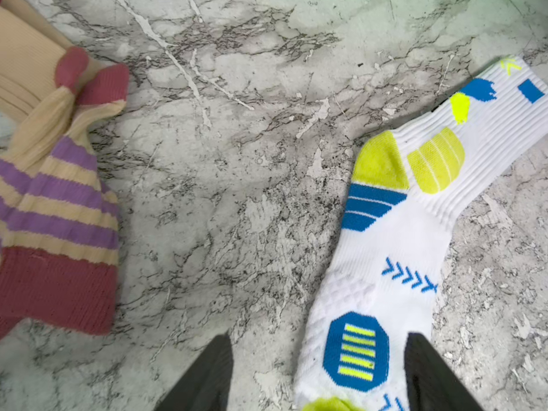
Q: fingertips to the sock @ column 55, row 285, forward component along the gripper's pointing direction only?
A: 0.076 meters.
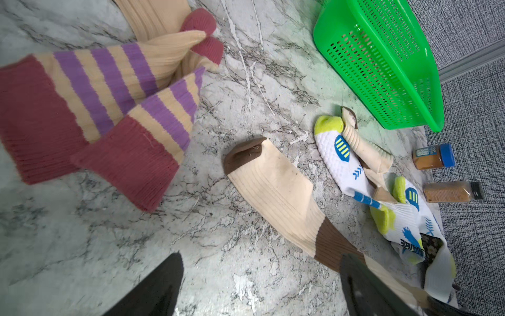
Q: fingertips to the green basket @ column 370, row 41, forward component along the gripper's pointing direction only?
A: 0.274 meters.
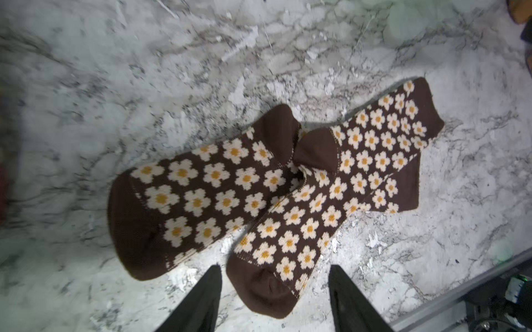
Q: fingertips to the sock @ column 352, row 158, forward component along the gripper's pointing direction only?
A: 0.118 meters.
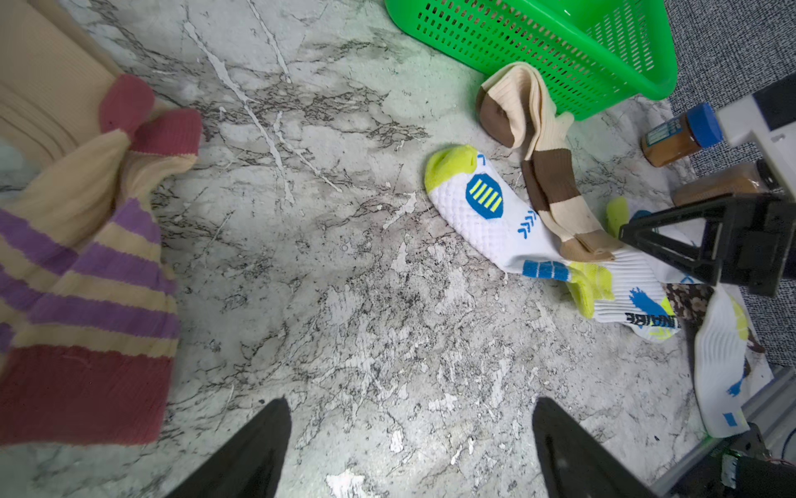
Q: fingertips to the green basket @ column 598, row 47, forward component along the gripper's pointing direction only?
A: 0.253 meters.
